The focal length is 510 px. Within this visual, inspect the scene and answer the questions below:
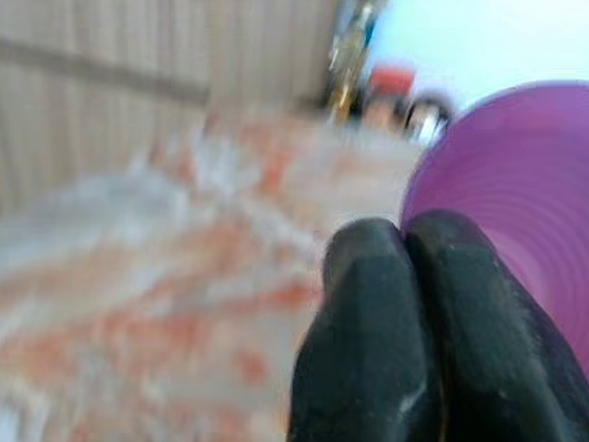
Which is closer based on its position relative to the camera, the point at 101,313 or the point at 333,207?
the point at 101,313

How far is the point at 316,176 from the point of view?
568mm

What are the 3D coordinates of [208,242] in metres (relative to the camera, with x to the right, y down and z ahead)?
(-0.070, 0.018, 0.421)

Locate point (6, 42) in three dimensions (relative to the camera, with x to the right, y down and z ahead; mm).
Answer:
(-505, -313, 953)

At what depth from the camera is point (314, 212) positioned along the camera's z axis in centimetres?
48.8

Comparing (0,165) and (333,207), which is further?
(0,165)

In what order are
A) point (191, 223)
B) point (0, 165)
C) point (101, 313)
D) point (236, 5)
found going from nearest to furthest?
1. point (101, 313)
2. point (191, 223)
3. point (236, 5)
4. point (0, 165)

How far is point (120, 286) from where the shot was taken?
1.179 feet

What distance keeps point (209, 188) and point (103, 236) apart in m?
0.128

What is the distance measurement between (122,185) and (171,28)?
41.2cm

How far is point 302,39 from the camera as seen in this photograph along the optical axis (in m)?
1.070

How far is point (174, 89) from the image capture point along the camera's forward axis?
2.824 ft

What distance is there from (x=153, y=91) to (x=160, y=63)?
0.163 ft

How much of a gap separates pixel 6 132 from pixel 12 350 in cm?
89.5

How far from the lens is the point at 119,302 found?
1.128 ft

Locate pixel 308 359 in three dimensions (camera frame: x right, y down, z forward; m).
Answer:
(0.002, 0.018, 0.066)

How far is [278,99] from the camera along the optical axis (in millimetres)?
1045

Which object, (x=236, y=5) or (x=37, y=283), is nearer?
(x=37, y=283)

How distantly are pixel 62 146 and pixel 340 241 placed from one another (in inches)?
40.92

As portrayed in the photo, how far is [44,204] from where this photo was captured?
45.3cm

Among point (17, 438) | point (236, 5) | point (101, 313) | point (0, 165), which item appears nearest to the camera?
point (17, 438)

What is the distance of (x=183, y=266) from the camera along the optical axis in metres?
0.388

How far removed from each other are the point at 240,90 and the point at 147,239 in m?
0.543
